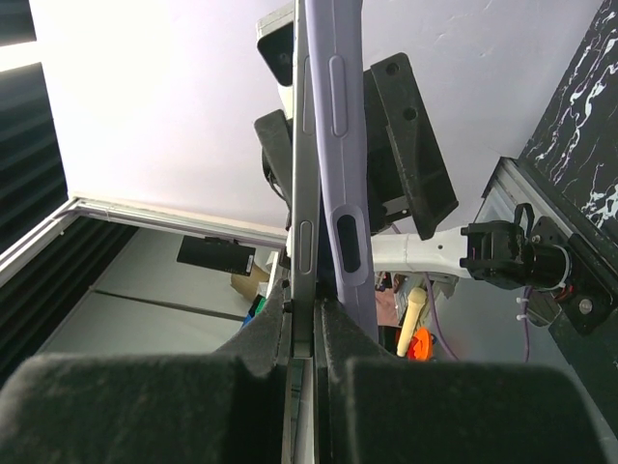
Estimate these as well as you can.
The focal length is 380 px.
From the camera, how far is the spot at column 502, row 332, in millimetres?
About 659 mm
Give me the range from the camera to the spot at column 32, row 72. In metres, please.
About 2.453 m
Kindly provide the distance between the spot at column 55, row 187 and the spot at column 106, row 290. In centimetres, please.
About 102.5 cm
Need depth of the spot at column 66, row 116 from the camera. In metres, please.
About 0.802 m
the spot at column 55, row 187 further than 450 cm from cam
No
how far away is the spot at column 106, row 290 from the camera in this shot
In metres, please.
About 3.361 m
